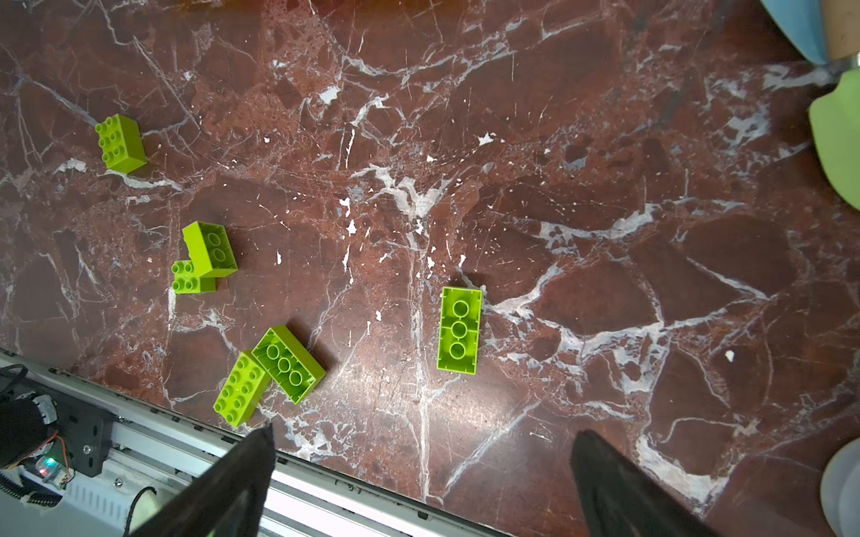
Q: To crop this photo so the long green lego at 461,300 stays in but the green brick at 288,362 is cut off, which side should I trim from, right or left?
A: left
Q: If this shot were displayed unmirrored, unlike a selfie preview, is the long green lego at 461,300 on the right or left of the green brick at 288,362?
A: right
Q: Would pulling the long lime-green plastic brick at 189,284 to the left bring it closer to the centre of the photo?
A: no
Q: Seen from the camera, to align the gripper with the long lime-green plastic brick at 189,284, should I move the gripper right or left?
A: left
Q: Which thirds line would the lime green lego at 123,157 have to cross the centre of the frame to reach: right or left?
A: right
